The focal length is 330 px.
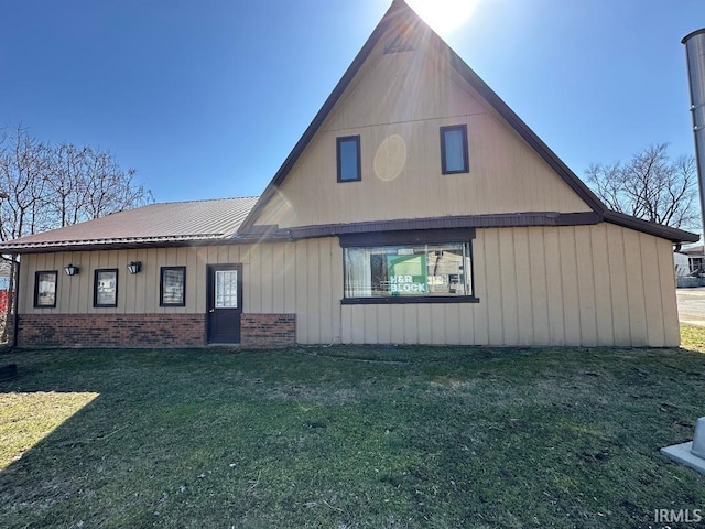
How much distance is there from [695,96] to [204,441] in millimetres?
6331

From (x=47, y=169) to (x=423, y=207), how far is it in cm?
2050

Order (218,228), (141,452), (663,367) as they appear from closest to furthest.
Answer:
1. (141,452)
2. (663,367)
3. (218,228)

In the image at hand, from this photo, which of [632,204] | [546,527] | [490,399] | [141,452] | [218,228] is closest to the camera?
[546,527]

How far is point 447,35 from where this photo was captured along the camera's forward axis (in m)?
8.06

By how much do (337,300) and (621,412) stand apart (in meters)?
5.64

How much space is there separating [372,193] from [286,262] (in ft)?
9.19

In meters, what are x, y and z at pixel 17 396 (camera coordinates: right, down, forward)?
(-5.53, 2.17, 5.45)

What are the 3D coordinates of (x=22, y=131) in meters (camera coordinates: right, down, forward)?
(-16.15, -6.50, 16.19)

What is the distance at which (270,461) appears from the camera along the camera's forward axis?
312 cm

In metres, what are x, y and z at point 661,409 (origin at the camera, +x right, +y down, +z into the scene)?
(3.74, 1.75, 4.00)

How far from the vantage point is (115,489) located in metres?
2.75

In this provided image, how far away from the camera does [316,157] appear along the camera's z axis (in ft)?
27.8

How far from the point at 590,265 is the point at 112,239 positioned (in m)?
12.1

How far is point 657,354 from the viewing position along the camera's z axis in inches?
255

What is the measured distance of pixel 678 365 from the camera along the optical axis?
5777mm

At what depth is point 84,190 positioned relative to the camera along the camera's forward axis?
63.5 feet

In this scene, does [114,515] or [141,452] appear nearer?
[114,515]

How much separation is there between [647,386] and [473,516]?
427cm

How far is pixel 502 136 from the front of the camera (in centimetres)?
765

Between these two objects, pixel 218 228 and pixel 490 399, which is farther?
pixel 218 228

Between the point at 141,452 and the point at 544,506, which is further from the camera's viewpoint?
the point at 141,452

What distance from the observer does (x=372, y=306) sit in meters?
8.05
